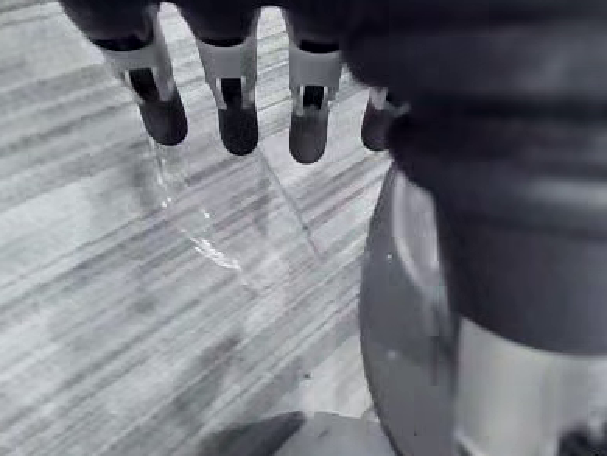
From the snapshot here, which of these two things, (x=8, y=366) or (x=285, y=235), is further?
(x=285, y=235)

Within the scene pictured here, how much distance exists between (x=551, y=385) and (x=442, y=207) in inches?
1.32

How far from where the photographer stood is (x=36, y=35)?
532 millimetres

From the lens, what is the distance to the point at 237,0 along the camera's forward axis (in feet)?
0.20

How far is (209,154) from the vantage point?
0.60m

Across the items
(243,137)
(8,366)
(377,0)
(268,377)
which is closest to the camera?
(377,0)

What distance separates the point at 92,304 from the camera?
0.51 metres

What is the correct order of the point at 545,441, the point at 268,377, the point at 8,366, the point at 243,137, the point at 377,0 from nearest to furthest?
the point at 377,0 < the point at 545,441 < the point at 243,137 < the point at 8,366 < the point at 268,377

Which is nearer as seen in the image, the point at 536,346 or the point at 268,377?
the point at 536,346

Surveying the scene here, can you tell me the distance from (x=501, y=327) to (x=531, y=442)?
0.144 ft

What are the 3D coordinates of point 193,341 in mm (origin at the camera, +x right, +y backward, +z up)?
(-128, -548, -133)

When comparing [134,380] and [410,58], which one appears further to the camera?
[134,380]

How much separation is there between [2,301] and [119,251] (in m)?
0.12

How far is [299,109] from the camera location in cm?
14.9

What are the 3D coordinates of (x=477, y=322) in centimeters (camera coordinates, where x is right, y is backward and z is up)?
(2.5, -6.9, -1.4)

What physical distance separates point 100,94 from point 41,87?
0.06 meters

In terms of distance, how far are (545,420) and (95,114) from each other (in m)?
0.57

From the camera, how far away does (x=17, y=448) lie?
0.45 metres

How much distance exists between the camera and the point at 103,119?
1.799ft

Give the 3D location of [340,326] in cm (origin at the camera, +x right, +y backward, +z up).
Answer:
(5.0, -64.6, -13.5)

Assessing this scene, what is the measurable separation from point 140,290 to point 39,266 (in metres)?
0.10

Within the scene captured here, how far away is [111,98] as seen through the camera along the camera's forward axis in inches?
21.92

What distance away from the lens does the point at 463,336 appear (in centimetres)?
7.5
